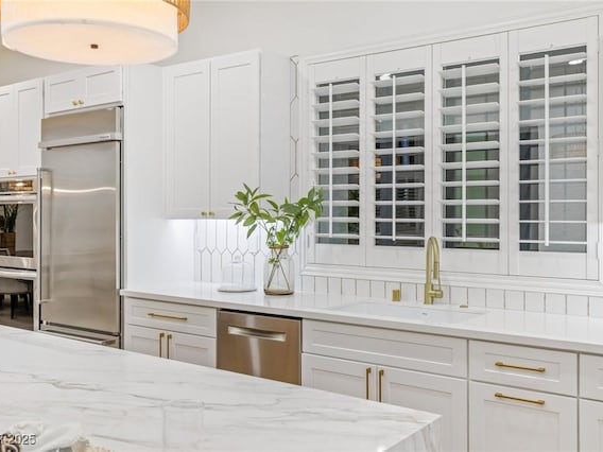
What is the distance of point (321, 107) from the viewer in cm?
365

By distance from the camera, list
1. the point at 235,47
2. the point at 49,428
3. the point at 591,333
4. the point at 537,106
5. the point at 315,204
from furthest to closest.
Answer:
the point at 235,47 > the point at 315,204 > the point at 537,106 > the point at 591,333 > the point at 49,428

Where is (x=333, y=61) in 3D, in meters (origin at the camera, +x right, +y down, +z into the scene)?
(0.19, -0.97, 3.61)

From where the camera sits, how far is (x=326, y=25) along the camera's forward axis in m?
3.71

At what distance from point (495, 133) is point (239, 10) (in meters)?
2.02

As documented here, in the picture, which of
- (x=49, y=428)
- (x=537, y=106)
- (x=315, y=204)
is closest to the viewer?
(x=49, y=428)

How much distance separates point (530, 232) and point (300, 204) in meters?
1.22

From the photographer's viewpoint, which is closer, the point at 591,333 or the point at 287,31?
the point at 591,333

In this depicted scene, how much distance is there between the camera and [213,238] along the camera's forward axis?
4226 mm

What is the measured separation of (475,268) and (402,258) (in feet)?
1.33

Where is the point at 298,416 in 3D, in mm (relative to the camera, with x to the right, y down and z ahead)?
(-6, 421, 1356)

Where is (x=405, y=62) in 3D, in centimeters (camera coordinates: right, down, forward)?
(56, -89, 333)

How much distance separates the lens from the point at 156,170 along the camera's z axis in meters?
4.03

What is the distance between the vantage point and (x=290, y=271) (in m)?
3.54

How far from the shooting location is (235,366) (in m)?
3.23

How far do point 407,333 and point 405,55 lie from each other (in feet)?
5.09

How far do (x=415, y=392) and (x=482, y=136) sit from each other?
1.32 meters

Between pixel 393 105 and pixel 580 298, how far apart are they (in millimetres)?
1384

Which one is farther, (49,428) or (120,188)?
(120,188)

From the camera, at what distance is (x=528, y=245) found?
296cm

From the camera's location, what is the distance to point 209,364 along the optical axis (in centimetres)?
337

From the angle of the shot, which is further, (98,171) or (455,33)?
(98,171)

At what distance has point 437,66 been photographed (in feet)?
10.5
